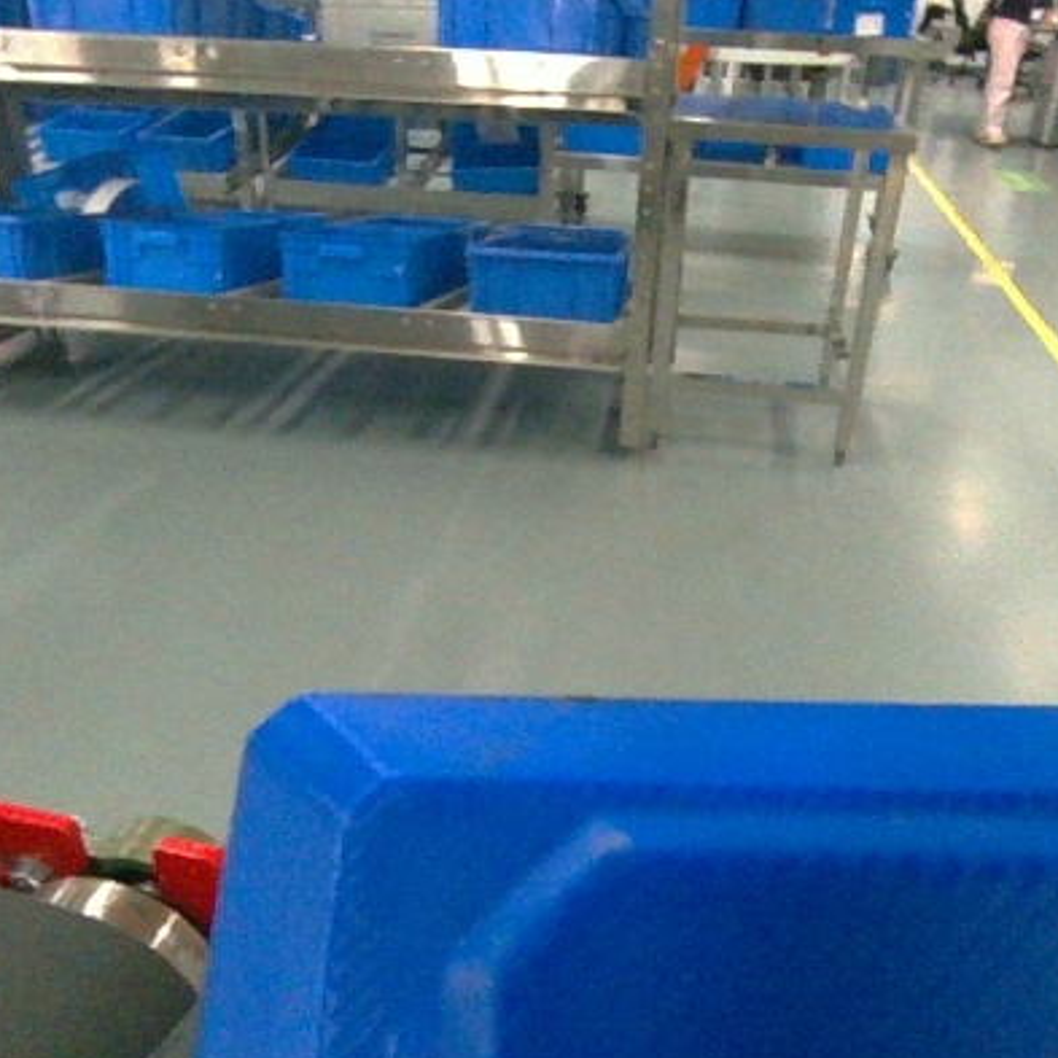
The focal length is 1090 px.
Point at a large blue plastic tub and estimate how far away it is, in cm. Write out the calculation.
Position in the image: (494, 6)
Opposite edges: (440, 2), (623, 13)
Apparent size = sqrt((623 - 440)^2 + (13 - 2)^2) = 183 px
True size: about 38.2 cm
Distance = focal length * true size / apparent size = 1090 * 38.2 / 183 = 227.5 cm
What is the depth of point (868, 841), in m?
0.064
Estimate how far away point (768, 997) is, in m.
0.061
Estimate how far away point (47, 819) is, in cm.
41.4
